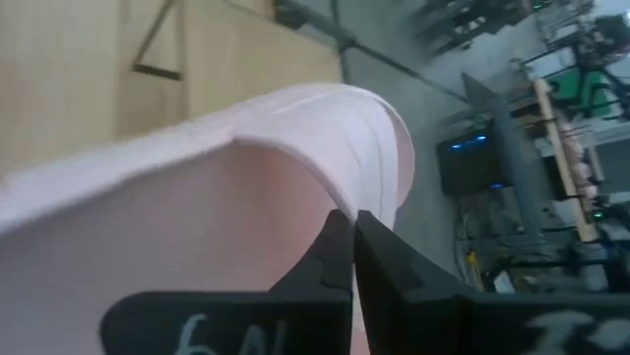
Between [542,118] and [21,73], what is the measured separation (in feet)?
9.88

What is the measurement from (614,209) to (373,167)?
10.901 ft

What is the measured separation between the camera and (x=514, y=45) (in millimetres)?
3822

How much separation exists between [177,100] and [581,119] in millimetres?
3301

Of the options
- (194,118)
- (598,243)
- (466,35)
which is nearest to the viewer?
(194,118)

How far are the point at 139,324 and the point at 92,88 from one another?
38.7 cm

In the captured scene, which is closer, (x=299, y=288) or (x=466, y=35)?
(x=299, y=288)

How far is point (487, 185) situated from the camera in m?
2.46

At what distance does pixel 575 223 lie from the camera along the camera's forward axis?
2.32m

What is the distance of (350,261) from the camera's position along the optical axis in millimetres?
71

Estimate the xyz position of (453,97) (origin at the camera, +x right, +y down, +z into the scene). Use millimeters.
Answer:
(1419, -807, 3277)

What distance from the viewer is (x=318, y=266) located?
6.8cm

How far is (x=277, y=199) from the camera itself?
14.4 centimetres

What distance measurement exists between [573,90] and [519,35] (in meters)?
1.57

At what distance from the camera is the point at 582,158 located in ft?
8.19

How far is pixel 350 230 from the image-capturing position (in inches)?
3.51

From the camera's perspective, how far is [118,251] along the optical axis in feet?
0.40

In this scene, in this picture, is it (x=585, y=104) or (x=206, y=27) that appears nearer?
(x=206, y=27)

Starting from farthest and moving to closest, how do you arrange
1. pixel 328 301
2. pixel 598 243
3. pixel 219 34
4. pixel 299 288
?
1. pixel 598 243
2. pixel 219 34
3. pixel 299 288
4. pixel 328 301

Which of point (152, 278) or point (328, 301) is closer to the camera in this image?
point (328, 301)

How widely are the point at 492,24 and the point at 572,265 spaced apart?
2.31m

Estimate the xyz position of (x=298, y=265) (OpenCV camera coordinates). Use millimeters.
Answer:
(-3, 19, 69)

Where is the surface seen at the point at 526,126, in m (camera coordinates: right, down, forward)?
(1.725, -0.401, 2.599)
